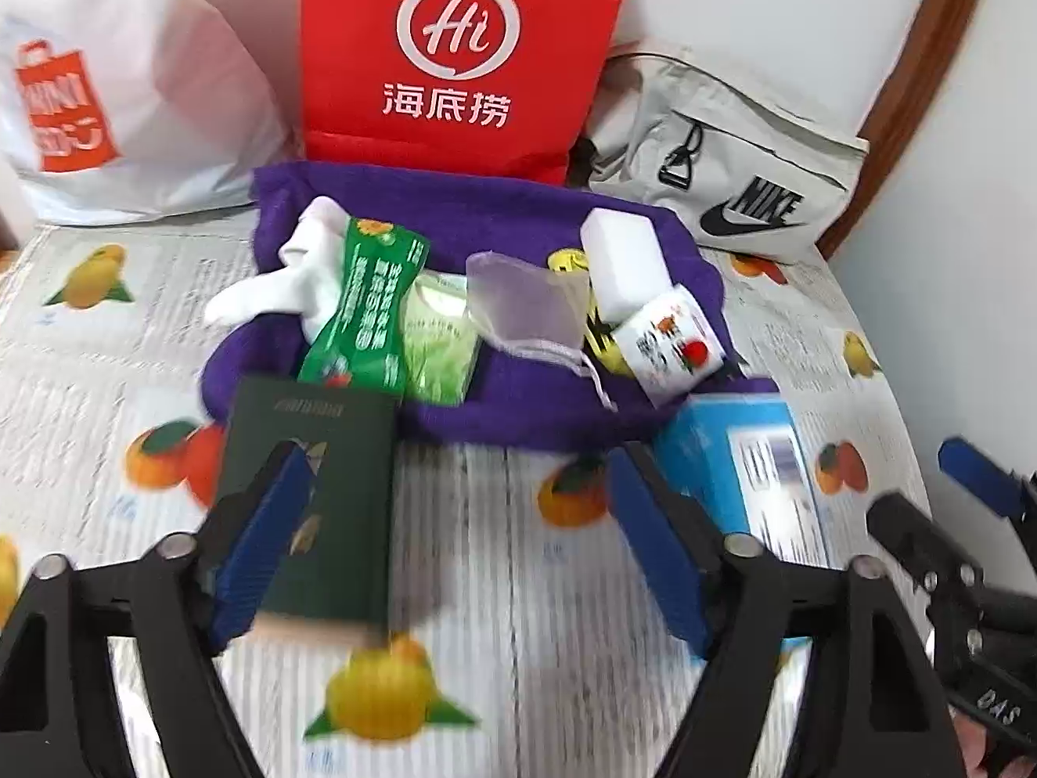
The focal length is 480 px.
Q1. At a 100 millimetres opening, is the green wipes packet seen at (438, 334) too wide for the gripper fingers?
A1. no

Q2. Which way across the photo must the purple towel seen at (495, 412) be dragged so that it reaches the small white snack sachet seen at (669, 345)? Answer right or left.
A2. right

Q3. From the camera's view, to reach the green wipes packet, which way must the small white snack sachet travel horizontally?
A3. left

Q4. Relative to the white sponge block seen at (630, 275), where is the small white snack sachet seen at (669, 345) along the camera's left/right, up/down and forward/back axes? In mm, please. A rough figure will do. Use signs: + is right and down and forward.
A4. [25, 47, -9]

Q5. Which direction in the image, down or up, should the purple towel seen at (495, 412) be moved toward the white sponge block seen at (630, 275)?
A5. up

